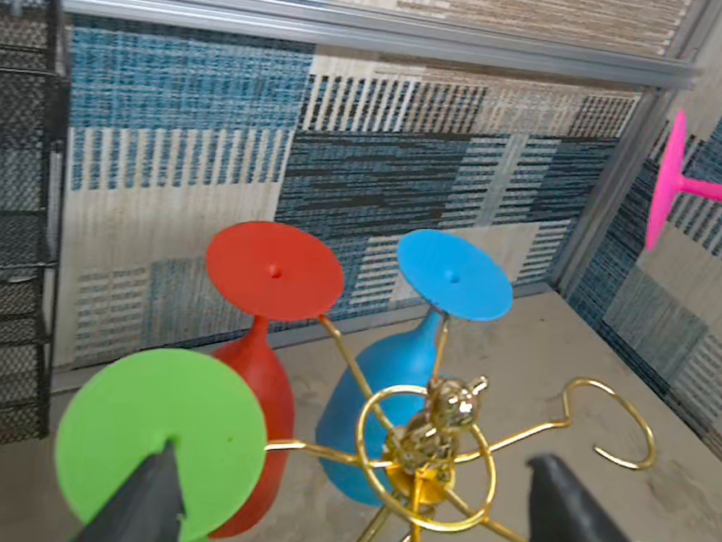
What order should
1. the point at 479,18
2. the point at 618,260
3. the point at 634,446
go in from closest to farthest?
1. the point at 479,18
2. the point at 634,446
3. the point at 618,260

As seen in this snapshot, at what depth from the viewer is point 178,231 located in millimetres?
588

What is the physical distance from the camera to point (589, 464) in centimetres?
71.6

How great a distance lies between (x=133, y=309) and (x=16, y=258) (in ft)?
0.478

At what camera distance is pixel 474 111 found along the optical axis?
0.683m

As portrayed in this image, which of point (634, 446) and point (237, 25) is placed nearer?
point (237, 25)

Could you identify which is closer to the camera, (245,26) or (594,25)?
(245,26)

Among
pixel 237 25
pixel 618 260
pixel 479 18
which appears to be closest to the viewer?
pixel 237 25

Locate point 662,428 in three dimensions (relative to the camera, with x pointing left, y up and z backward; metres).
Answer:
(-0.396, -0.184, -0.802)

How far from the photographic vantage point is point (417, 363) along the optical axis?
1.291 ft

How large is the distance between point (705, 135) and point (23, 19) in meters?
0.832

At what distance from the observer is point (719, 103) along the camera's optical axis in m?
0.765

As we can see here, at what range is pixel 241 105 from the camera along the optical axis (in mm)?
530

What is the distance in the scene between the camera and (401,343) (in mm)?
399

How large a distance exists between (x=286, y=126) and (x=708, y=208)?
0.615 m

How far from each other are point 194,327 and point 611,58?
569 mm

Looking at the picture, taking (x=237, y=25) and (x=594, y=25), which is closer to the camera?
(x=237, y=25)

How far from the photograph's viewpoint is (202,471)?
225 mm

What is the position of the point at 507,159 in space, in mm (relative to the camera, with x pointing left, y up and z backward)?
(-200, 147, -774)

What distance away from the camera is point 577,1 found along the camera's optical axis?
640 millimetres

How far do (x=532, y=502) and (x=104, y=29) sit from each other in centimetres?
44.8

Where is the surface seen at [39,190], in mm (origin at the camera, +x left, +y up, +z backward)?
(252, 61, -440)

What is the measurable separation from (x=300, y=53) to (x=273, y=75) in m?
0.033
